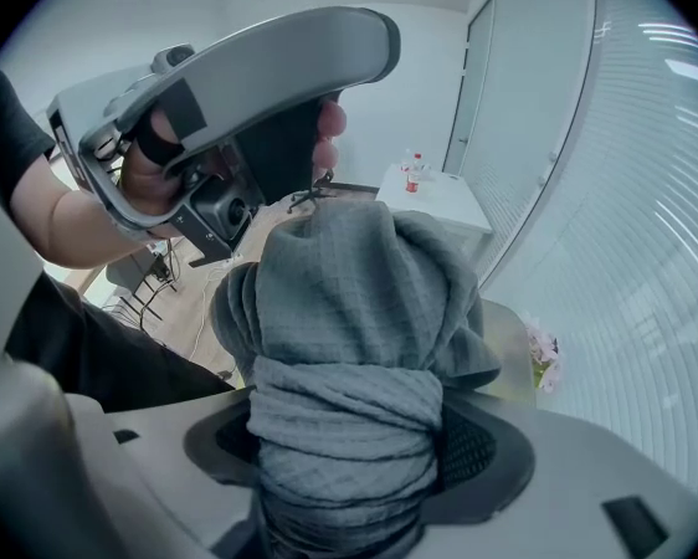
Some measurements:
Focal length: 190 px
<question>Does the surface at x=267, y=220 fall at a range of less than 500 centimeters from the camera?</question>
<answer>yes</answer>
<question>Estimate the distance between the camera and the surface at x=415, y=196. Tell me briefly.</question>
<answer>97.6 centimeters.</answer>
<question>which of the surface at x=204, y=336 and the surface at x=466, y=211 does the camera see from farther away
Tell me briefly.</question>
<answer>Farther: the surface at x=204, y=336</answer>
<question>camera to the surface at x=394, y=144 distance pls
Tell me briefly.</question>
<answer>Looks like 212.1 centimeters.</answer>
<question>Please give distance of the surface at x=415, y=196 from the surface at x=267, y=220. Answer in a sentence.</question>
<answer>It comes to 189.5 centimeters.</answer>
<question>Are the camera and the surface at x=369, y=254 more than 10 centimeters apart?</question>
<answer>no</answer>
<question>Report the depth value at the surface at x=426, y=194. Tell me briefly.</question>
<answer>101.0 centimeters.</answer>
